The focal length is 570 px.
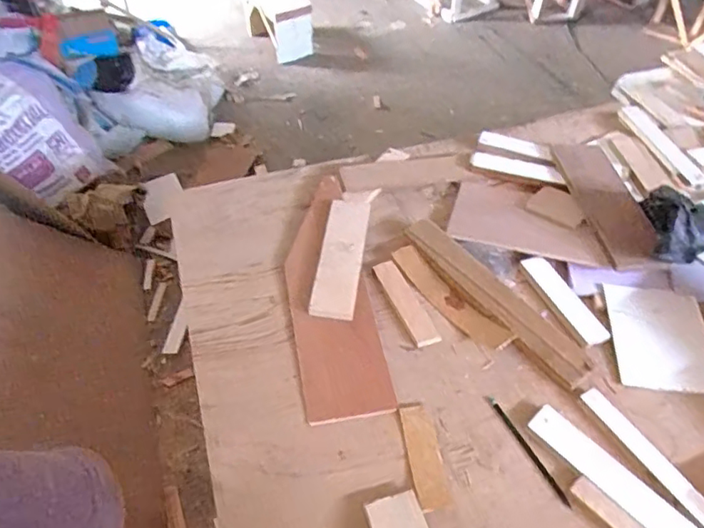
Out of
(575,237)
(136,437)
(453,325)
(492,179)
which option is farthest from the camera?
(136,437)

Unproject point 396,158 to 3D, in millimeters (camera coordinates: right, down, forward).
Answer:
(94, -221, 1196)

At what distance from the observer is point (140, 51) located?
2.65 metres

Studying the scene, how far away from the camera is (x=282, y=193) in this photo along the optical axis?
3.608 ft

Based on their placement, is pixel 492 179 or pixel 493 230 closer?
pixel 493 230

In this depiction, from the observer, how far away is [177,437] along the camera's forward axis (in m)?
1.61

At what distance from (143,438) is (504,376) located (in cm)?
118.6

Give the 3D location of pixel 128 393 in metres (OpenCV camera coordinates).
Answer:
(-0.663, 0.385, 1.677)

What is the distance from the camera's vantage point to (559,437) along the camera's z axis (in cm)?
78.1

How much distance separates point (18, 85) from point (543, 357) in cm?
172.8

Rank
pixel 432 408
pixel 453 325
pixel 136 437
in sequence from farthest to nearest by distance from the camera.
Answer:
pixel 136 437, pixel 453 325, pixel 432 408

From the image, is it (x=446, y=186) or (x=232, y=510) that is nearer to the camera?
(x=232, y=510)

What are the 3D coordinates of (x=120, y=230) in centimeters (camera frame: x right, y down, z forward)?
(-79.1, -11.5, 192.5)

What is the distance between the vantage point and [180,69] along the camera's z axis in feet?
8.52

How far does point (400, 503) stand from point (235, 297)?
0.42m

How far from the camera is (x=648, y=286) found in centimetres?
94.7

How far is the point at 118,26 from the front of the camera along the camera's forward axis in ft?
8.43

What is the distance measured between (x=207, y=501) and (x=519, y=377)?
3.400ft

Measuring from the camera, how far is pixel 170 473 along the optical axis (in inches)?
61.73

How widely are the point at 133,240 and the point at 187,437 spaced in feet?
2.47

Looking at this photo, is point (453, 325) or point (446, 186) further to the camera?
point (446, 186)

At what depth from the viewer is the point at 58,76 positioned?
2023 millimetres

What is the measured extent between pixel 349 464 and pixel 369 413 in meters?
0.08
